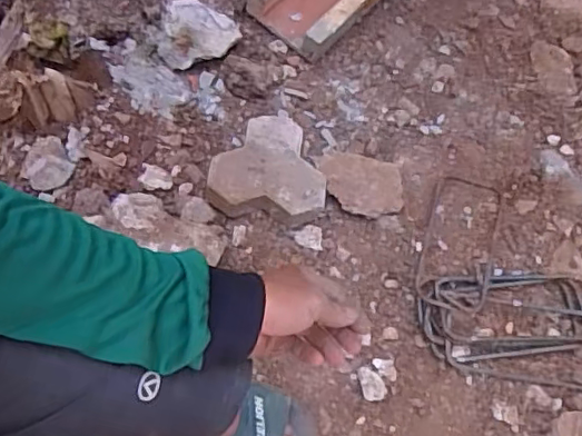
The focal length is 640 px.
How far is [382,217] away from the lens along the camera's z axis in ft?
3.64

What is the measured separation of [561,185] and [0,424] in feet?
3.17

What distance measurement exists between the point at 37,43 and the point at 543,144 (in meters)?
0.90

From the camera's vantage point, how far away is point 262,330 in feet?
1.69

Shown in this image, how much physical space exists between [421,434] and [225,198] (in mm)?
471

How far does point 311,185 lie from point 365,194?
0.328 ft

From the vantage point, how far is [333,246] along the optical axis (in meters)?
1.11

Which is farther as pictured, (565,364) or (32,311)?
(565,364)

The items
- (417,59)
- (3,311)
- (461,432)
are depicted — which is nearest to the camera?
(3,311)

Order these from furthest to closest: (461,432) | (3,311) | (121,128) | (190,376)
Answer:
(121,128) → (461,432) → (190,376) → (3,311)

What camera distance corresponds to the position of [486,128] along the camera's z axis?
119.7 cm

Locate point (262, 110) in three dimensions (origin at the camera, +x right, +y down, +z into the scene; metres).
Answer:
(-0.055, -0.201, 1.185)

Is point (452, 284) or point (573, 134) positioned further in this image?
point (573, 134)

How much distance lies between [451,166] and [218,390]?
759 mm

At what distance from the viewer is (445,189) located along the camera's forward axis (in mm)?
1136

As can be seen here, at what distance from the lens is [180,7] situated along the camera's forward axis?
48.15 inches

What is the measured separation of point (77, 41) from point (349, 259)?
673 mm

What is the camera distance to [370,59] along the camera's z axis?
1.26 meters

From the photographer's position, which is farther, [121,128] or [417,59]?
[417,59]

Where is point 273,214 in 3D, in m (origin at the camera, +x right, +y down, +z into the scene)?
(-0.032, -0.007, 1.098)

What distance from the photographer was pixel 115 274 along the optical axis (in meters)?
0.45

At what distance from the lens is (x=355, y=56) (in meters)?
1.26

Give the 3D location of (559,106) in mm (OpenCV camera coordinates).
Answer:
(486, -206, 1201)
